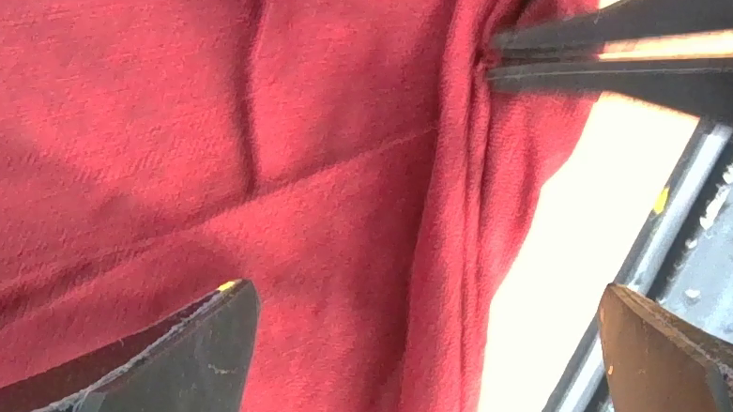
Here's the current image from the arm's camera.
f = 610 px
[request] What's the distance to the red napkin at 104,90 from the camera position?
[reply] 138 millimeters
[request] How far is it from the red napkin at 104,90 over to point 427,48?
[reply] 83 millimeters
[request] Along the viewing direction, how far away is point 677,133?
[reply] 240 millimeters
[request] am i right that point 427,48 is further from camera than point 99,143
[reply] yes
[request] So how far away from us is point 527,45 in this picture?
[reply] 154 millimeters
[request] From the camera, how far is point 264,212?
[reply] 160 millimeters
